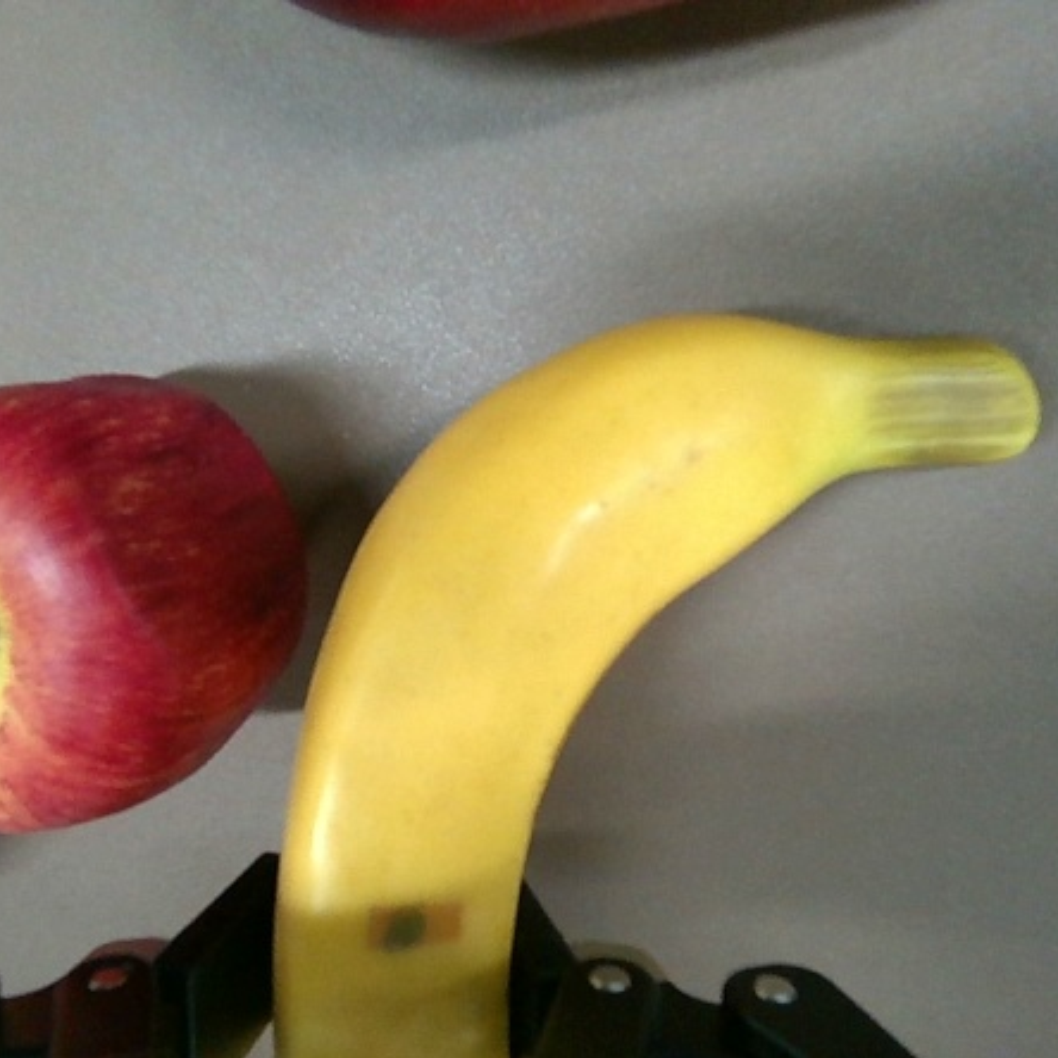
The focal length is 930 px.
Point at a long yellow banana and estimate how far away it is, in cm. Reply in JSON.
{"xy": [611, 475], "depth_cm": 11.3}
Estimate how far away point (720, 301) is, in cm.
14.2
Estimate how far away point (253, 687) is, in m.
0.139
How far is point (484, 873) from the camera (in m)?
0.123
